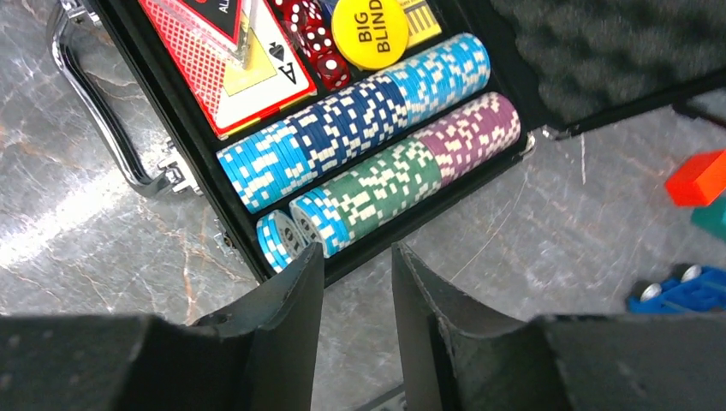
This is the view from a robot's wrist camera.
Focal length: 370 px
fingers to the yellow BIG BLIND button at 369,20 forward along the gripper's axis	0.151 m
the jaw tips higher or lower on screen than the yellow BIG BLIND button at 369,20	lower
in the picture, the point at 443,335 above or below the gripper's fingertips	below
